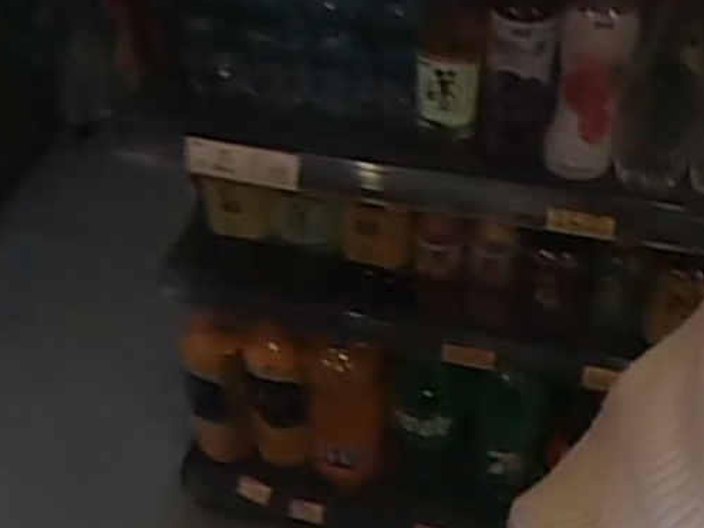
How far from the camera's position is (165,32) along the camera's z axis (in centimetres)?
94.6

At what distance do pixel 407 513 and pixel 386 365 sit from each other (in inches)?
10.57

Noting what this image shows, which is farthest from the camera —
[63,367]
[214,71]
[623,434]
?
[63,367]

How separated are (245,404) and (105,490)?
36.4 centimetres

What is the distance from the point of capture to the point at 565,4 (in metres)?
0.73

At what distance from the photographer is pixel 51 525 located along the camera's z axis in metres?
1.47

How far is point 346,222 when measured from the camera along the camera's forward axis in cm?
98.0

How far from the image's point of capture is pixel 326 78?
2.991 feet

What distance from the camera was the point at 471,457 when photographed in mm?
1156

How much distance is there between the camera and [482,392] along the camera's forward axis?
1.08m

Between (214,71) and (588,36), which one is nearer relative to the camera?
(588,36)

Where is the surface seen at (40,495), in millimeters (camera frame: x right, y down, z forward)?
(-527, 393, 1529)

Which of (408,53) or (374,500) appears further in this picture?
(374,500)

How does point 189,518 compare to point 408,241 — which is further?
point 189,518

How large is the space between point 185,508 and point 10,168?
80.0 centimetres

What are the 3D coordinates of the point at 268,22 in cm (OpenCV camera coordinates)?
(-8.2, -23.6, 89.3)

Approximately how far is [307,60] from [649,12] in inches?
13.35

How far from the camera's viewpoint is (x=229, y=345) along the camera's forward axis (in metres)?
1.17

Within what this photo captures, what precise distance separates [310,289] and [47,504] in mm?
732

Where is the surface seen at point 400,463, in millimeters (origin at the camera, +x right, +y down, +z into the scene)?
(64, 265, 1206)

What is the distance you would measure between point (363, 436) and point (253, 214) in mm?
358

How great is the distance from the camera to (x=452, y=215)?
2.905 feet

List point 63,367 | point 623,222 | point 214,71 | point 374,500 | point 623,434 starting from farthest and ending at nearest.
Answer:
point 63,367, point 374,500, point 214,71, point 623,222, point 623,434
